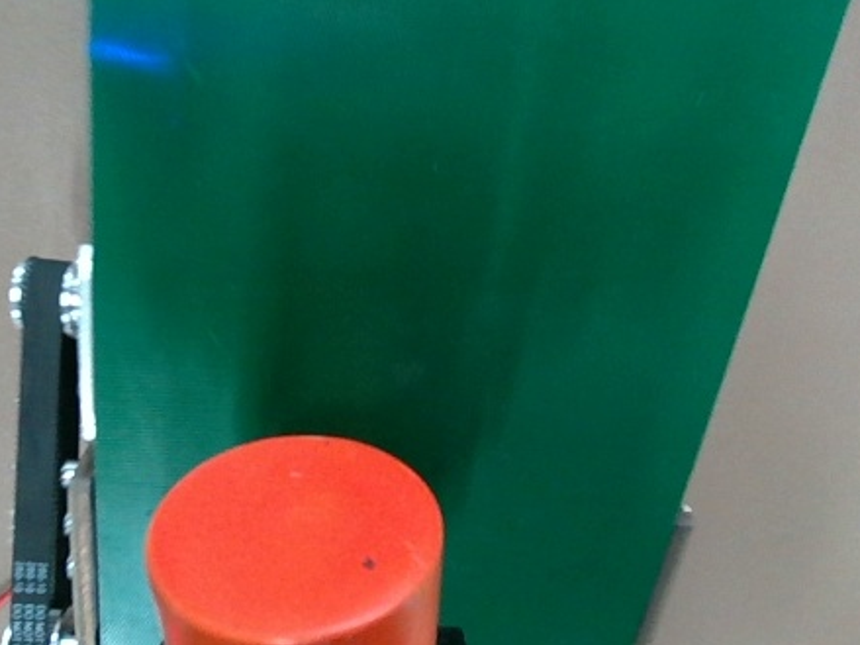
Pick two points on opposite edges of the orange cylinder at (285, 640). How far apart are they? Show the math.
True size ≈ 4.1 cm
Endpoints: (165, 640), (435, 640)
Size in pixels = 435 - 165 = 270 px
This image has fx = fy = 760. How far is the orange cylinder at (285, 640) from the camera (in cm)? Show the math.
Depth = focal length × true size / size in pixels = 760 × 4.1 / 270 = 11.5 cm
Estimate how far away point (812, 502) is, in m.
0.286
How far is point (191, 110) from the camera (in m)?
0.152
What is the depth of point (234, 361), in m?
0.174
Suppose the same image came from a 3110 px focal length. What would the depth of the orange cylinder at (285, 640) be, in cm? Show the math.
Depth = focal length × true size / size in pixels = 3110 × 4.1 / 270 = 47.2 cm
